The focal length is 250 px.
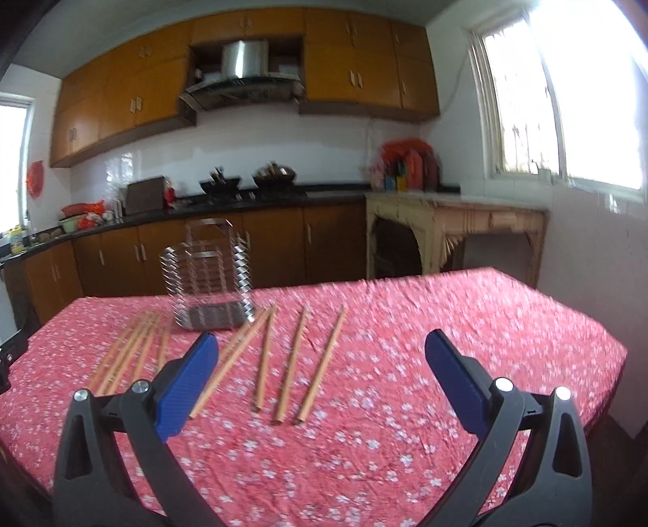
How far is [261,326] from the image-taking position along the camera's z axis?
38.7 centimetres

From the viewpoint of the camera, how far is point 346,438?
0.189 metres

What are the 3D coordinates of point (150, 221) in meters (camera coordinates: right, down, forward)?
(-1.117, -0.276, 1.313)

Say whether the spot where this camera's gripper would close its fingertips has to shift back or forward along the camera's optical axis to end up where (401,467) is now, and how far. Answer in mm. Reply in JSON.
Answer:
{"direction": "forward", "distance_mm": 23}

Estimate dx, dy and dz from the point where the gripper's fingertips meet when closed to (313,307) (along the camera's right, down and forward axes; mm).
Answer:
(-19, 41, 325)

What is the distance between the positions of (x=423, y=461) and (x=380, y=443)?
0.045 m

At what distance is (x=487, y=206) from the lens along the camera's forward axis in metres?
0.794

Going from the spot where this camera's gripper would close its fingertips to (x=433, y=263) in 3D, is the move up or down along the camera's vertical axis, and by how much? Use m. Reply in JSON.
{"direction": "up", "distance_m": 0.042}

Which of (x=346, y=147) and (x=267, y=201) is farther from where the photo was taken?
(x=346, y=147)

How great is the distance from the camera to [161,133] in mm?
1598

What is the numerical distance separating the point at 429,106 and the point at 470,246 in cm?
117.4

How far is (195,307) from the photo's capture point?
38.3cm

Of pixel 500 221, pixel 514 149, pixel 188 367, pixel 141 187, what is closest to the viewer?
pixel 188 367

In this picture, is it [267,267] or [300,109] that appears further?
[300,109]

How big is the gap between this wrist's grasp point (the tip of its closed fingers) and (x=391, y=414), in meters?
0.159

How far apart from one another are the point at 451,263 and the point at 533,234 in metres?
0.755

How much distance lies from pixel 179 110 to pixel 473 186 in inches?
85.26

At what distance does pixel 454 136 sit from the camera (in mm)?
1553

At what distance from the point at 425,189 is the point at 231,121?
1.675 m

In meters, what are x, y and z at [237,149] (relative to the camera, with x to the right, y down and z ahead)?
(-0.698, -0.936, 1.796)

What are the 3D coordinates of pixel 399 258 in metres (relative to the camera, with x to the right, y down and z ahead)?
(0.413, -0.032, 1.305)

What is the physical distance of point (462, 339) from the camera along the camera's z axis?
1.073 feet

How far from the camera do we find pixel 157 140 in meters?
1.621

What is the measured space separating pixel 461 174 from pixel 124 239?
2469mm

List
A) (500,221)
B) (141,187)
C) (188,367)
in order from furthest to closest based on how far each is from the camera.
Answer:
(141,187)
(500,221)
(188,367)

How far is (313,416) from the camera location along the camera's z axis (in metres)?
0.218

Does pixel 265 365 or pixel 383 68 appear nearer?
pixel 265 365
